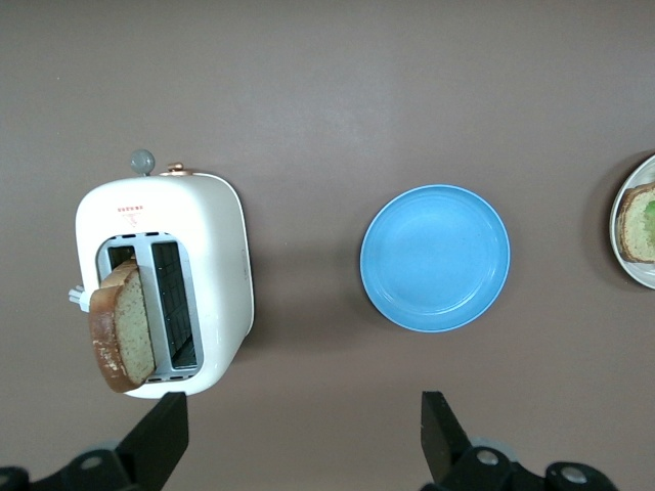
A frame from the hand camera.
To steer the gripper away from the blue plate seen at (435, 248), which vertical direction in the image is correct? down
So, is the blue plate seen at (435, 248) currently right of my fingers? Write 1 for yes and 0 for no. 1
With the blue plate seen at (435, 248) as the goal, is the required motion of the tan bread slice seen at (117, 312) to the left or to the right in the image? right
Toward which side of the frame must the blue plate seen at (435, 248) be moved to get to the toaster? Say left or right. left
